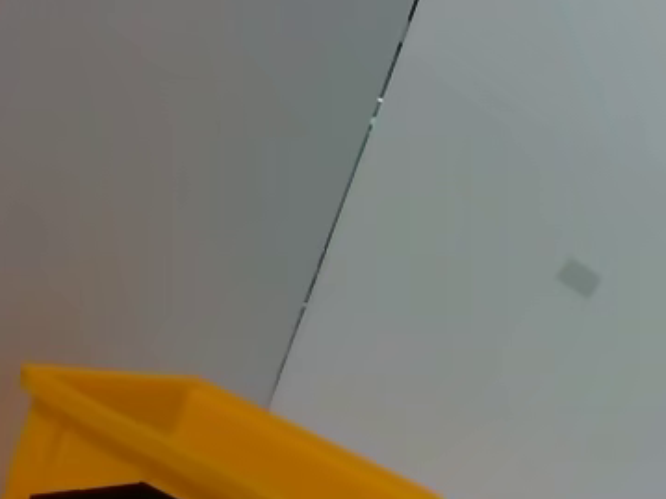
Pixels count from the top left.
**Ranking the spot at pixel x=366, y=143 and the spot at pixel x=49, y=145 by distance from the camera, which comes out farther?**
The spot at pixel x=366, y=143.

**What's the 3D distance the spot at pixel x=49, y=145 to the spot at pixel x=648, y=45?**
About 46.0 cm.

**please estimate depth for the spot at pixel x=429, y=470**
About 87.0 cm.

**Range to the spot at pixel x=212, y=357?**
About 81.0 cm.

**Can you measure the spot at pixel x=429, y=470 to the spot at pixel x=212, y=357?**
About 19.4 cm.

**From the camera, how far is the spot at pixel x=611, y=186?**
About 83.9 cm.

